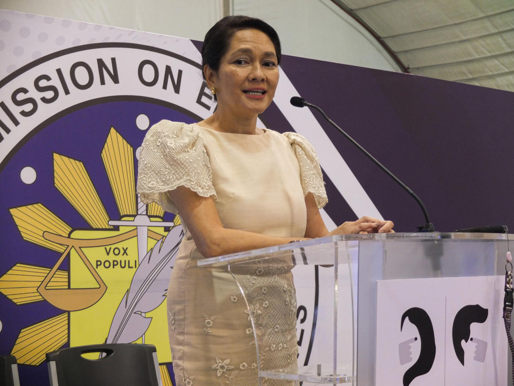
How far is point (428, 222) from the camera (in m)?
4.746
